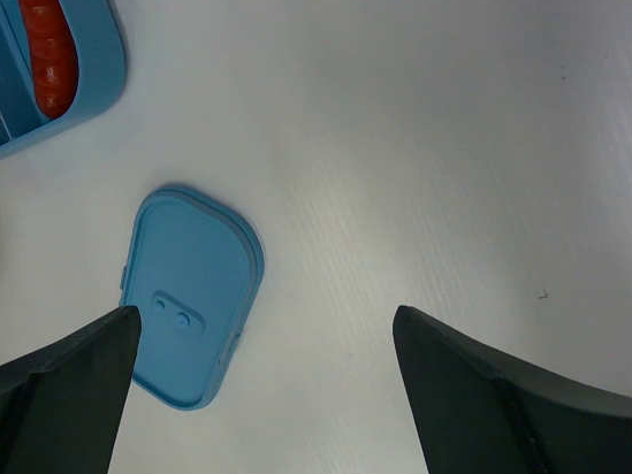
To crop away whatever lies beyond the red sausage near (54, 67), on the side opposite the blue lid, which edge of the image would you trim, left or right?
Answer:
left
Which way would a fan aimed from the blue lid at the red sausage push the air, left or right as seen by the camera?
Answer:
left
